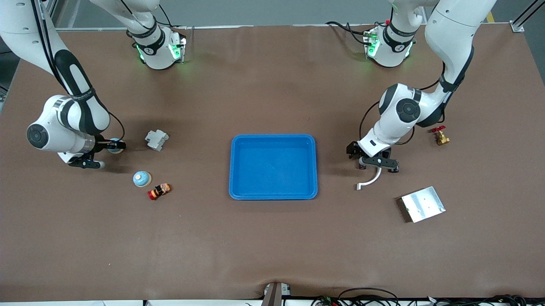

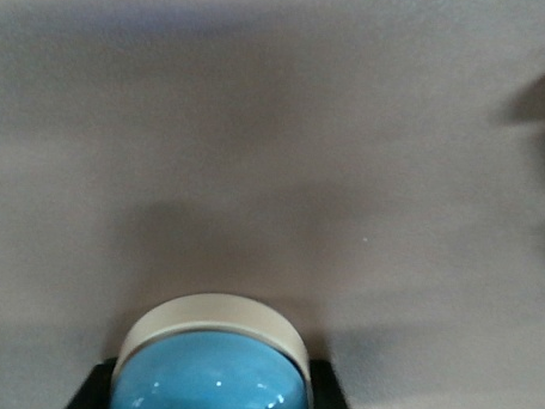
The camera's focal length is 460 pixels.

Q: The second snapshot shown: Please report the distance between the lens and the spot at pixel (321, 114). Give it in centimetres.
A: 11.4 centimeters
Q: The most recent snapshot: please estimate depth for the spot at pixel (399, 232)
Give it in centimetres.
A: 12.9 centimeters
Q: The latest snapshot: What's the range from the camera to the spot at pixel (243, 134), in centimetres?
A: 11.6 centimeters
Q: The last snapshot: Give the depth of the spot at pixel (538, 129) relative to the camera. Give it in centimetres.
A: 11.8 centimeters
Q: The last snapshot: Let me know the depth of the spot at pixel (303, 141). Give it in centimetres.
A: 11.7 centimeters
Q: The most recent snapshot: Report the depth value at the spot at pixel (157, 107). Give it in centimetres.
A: 11.2 centimeters
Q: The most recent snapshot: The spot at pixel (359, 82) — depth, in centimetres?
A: 11.1 centimeters
